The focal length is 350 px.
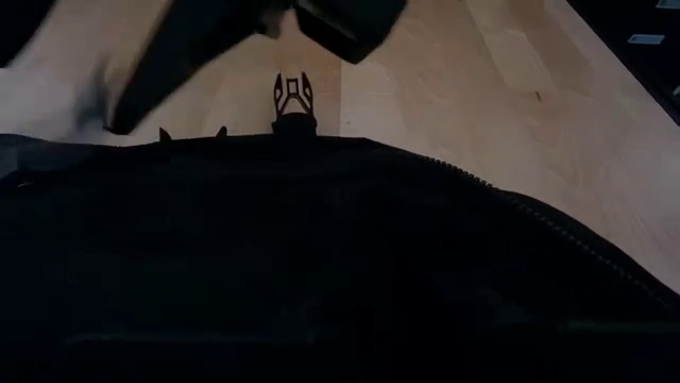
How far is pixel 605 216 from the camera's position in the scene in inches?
7.91

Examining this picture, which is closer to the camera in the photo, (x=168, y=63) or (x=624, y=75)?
(x=168, y=63)

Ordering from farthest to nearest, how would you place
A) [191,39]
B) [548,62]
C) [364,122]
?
[548,62] → [364,122] → [191,39]

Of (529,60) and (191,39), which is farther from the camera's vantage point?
(529,60)

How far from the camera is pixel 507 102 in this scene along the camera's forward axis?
25.9 cm

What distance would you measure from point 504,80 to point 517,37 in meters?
0.082

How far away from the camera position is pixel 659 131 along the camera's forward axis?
0.250 metres

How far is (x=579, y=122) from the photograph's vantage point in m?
0.248

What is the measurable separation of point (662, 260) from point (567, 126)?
105mm

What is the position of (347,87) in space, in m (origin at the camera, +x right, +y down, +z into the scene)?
(0.004, -0.082, 0.264)

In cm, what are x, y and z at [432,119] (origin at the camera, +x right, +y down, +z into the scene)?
(6.4, -5.3, 24.2)

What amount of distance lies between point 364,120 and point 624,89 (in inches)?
8.69

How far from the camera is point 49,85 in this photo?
240 mm

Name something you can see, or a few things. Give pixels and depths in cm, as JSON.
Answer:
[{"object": "strap buckle", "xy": [292, 101], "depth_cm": 25.2}]

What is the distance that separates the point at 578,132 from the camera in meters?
0.242

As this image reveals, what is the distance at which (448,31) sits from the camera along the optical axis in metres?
0.329

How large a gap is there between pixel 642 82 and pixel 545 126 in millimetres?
127

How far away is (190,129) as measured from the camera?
22.6 cm
